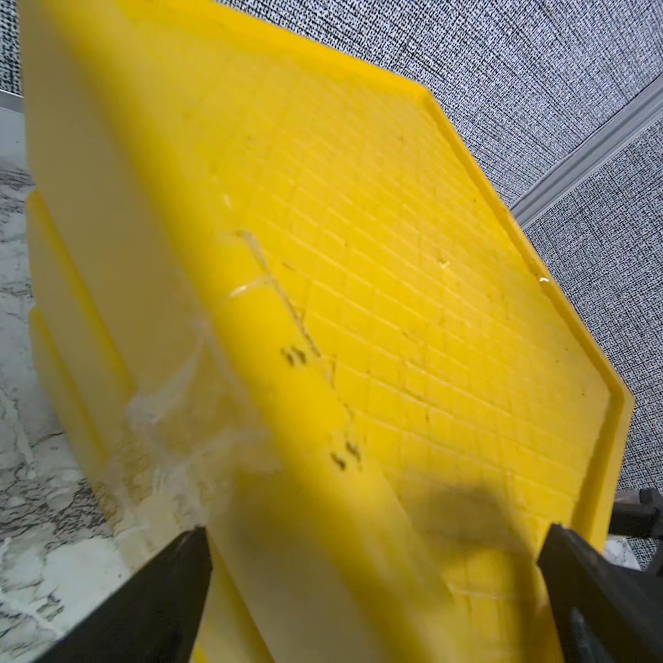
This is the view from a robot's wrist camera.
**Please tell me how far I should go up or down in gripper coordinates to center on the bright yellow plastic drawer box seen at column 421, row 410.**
Up: 2.8 cm

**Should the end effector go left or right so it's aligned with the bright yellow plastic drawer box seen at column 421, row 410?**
Right

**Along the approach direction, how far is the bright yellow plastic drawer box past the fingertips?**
About 1.7 cm

